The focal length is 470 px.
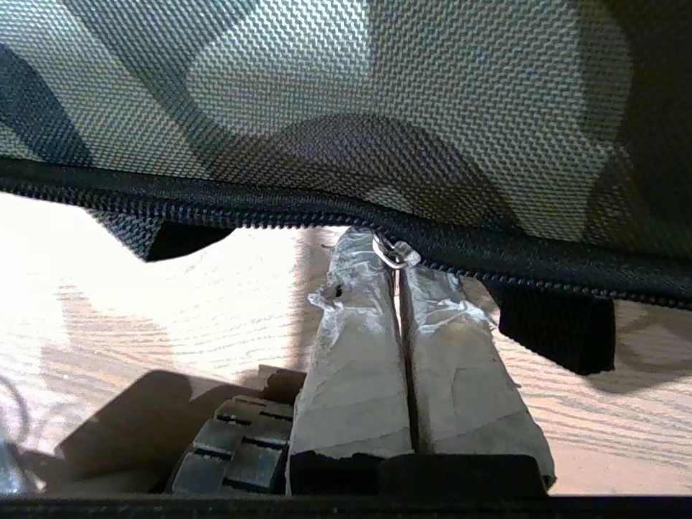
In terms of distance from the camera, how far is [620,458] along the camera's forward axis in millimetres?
312

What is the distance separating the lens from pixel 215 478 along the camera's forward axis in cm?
26.1

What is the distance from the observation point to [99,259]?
0.363 metres

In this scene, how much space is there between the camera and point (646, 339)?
0.277 m

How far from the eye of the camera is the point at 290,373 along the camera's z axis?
0.355 metres

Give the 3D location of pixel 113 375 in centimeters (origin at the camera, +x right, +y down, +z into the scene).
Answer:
(-20.4, 10.2, 40.8)

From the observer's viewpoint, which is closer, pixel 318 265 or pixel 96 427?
pixel 318 265

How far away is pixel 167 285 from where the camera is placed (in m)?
0.355

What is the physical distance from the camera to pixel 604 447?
1.022 ft

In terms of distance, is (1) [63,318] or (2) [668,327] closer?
(2) [668,327]

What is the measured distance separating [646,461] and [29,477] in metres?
0.588

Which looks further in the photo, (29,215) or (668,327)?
(29,215)

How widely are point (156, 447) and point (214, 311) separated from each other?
0.557ft

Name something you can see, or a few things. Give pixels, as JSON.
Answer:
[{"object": "small metal zipper ring", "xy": [396, 254]}]

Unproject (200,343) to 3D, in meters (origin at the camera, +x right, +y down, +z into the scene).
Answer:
(-0.116, 0.067, 0.368)

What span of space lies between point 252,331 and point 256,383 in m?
0.048

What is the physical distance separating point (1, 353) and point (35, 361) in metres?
0.038

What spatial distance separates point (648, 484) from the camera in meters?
0.314
